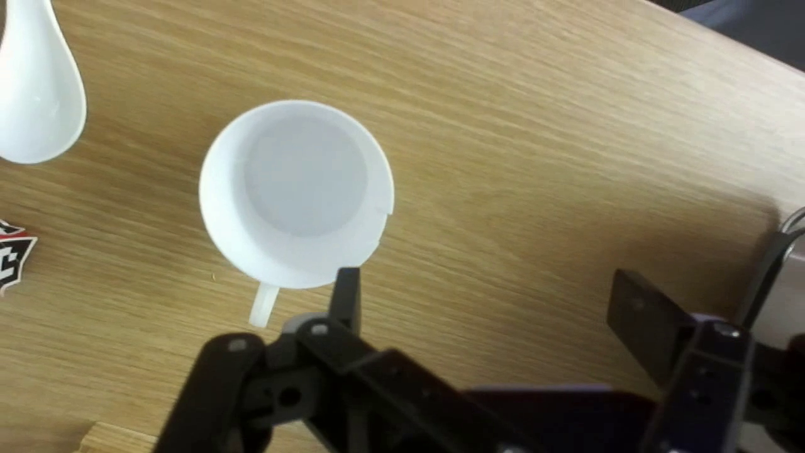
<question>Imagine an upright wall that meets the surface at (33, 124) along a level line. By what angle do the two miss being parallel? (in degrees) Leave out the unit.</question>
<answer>70</answer>
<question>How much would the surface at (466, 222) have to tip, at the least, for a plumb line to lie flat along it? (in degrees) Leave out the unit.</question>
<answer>90</answer>
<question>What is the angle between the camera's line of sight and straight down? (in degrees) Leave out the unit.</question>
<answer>15</answer>
